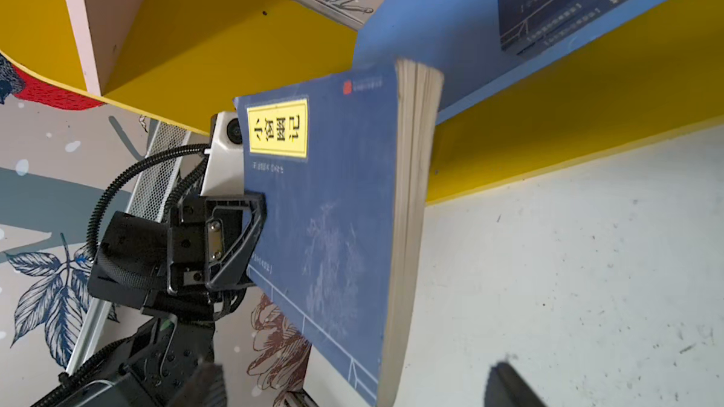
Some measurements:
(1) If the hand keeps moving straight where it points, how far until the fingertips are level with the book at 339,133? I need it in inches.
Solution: The approach depth from the fingertips to the book at 339,133 is about 4.4 in.
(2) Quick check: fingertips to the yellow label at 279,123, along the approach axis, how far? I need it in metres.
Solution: The approach depth from the fingertips to the yellow label at 279,123 is about 0.171 m.
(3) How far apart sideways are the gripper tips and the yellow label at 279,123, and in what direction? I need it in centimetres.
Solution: The lateral shift required before the jaws line up with the yellow label at 279,123 is 4.5 cm left.
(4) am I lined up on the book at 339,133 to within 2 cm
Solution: Yes.
